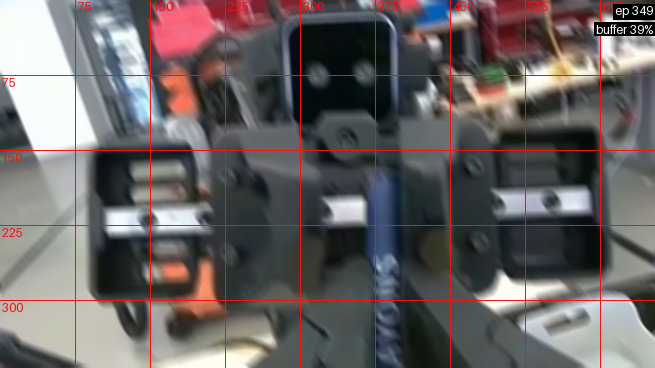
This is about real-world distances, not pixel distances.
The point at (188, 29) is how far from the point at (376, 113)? 2.42 m.
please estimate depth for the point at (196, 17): 2.43 m.
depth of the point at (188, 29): 2.40 m.
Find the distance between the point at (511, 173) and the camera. 0.18 m.
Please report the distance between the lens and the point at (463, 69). 2.47 m.
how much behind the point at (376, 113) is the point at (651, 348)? 0.32 m.
